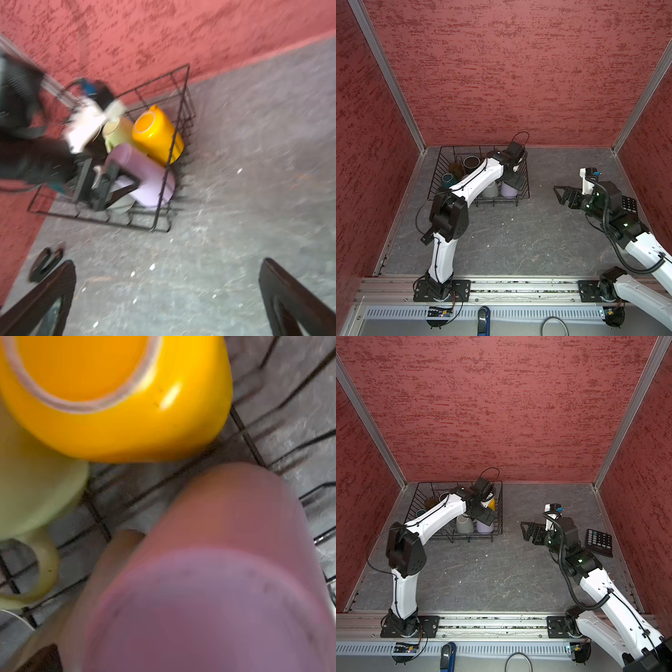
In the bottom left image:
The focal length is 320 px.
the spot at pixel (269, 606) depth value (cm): 6.5
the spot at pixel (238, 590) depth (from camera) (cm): 6.6
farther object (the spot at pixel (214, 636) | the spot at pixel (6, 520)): spot at pixel (6, 520)
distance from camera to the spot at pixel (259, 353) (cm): 19.8
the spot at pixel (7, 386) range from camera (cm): 11.0
